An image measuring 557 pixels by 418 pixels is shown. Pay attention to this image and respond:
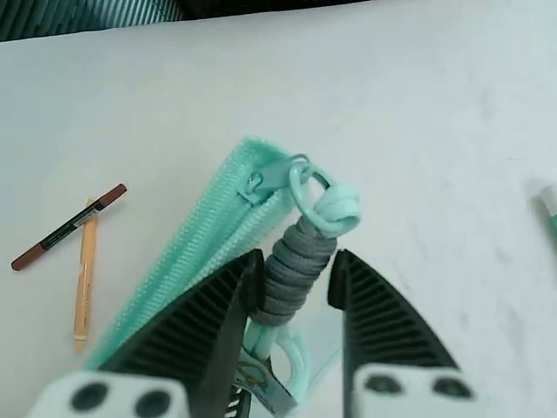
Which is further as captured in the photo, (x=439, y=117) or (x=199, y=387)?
(x=439, y=117)

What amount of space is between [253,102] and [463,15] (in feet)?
0.684

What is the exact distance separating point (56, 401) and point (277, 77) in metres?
0.357

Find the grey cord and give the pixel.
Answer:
[301,245]

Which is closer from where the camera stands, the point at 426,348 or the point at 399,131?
the point at 426,348

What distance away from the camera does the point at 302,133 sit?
363 mm

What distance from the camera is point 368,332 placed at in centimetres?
9.5

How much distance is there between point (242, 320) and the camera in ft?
0.403

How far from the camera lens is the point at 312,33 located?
0.394 metres

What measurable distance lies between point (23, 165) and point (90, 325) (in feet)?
0.667

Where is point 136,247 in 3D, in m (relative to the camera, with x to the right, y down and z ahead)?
(-0.140, 0.036, 0.366)

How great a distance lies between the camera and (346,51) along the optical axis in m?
0.378

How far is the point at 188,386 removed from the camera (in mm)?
82

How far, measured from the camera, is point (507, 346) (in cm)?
27.6

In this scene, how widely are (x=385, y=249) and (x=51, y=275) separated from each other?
31.1cm

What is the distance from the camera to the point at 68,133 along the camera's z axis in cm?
42.8

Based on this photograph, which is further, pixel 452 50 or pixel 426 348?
pixel 452 50

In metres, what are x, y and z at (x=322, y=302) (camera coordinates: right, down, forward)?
(0.029, 0.076, 0.318)
